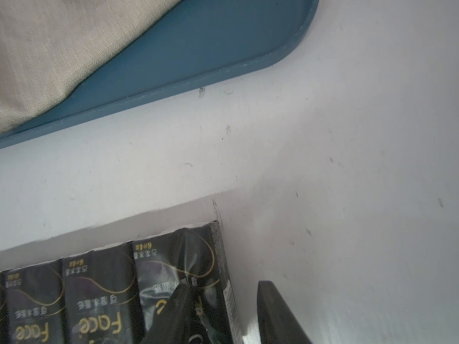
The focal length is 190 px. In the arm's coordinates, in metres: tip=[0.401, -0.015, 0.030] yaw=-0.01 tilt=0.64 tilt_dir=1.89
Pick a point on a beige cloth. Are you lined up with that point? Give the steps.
Beige cloth: at (27, 48)
Spot straight below the gripper: (216, 288)
Gap right in the picture ≈ -0.140 m
Gap up in the picture ≈ 0.144 m
Picture right, in the arm's axes = (cos(yaw), sin(yaw)) = (cos(-0.01), sin(-0.01)) = (1.000, -0.010)
Picture up, in the arm's axes = (-sin(yaw), cos(yaw)) = (0.010, 1.000)
Move = gap right · picture right + gap up · picture up = -0.140 · (1.000, -0.010) + 0.144 · (0.010, 1.000) = (-0.139, 0.145) m
New position = tip + move = (0.401, -0.015) + (-0.139, 0.145) = (0.262, 0.130) m
Distance to move = √((-0.139)² + 0.145²) = 0.201 m
Lined up (within 0.02 m)? 0.201 ≥ 0.02, so no
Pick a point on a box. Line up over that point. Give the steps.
Box: at (101, 295)
Spot straight below the gripper: (216, 288)
Gap right in the picture ≈ -0.061 m
Gap up in the picture ≈ -0.008 m
Picture right, in the arm's axes = (cos(yaw), sin(yaw)) = (cos(-0.01), sin(-0.01)) = (1.000, -0.010)
Picture up, in the arm's axes = (-sin(yaw), cos(yaw)) = (0.010, 1.000)
Move = gap right · picture right + gap up · picture up = -0.061 · (1.000, -0.010) + (-0.008) · (0.010, 1.000) = (-0.061, -0.007) m
New position = tip + move = (0.401, -0.015) + (-0.061, -0.007) = (0.340, -0.022) m
Distance to move = √((-0.061)² + (-0.007)²) = 0.061 m
Lined up before the move (within 0.02 m)? 0.061 ≥ 0.02, so no
